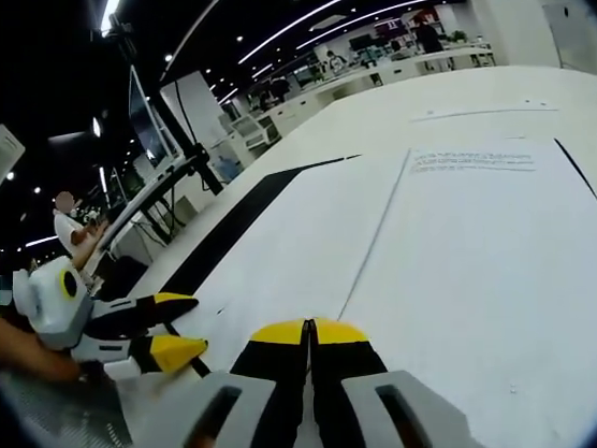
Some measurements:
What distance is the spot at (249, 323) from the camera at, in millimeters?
~153 mm
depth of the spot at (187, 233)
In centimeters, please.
~43.5 cm
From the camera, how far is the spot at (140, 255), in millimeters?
~1339 mm
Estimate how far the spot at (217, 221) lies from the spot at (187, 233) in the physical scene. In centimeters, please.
~10.5 cm
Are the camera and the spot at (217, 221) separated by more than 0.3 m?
yes
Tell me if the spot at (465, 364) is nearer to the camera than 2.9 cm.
no
